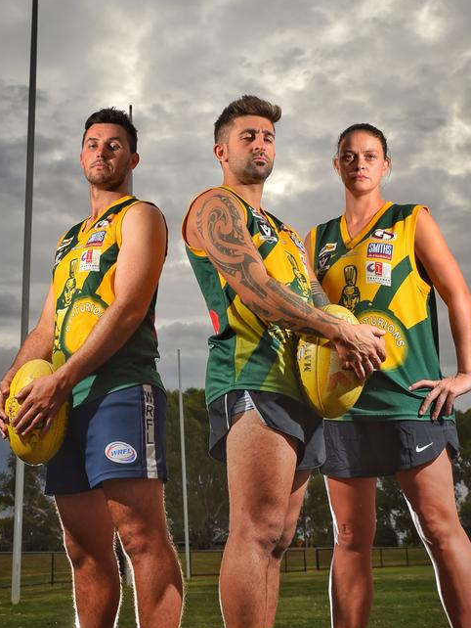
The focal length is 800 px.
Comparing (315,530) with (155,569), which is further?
(315,530)

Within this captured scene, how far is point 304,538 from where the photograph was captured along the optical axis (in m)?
39.7

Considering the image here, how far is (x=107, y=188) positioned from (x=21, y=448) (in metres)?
1.39

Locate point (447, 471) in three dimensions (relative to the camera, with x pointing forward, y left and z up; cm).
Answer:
(398, -106, -79)

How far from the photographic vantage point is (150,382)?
3724mm

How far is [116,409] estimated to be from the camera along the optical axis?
3.62m

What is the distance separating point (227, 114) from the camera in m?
3.71

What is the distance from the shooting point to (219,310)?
340 centimetres

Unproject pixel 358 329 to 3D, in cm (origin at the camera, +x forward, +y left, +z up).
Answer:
(318, -49, -6)

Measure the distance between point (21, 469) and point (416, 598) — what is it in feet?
24.1

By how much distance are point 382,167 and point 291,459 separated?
2.08 meters

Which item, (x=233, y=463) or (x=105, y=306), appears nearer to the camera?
(x=233, y=463)

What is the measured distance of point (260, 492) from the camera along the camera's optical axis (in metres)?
3.06

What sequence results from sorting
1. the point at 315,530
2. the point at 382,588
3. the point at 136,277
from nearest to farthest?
1. the point at 136,277
2. the point at 382,588
3. the point at 315,530

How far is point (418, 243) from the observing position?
14.4ft

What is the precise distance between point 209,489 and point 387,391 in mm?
31400

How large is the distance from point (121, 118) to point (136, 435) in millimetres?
1691

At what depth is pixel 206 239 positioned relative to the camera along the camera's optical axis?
3.38m

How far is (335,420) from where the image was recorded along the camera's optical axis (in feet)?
13.5

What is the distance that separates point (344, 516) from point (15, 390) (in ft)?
5.82

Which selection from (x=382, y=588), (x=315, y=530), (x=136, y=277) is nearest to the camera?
(x=136, y=277)

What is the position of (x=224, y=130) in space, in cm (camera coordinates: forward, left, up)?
(369, 5, 85)
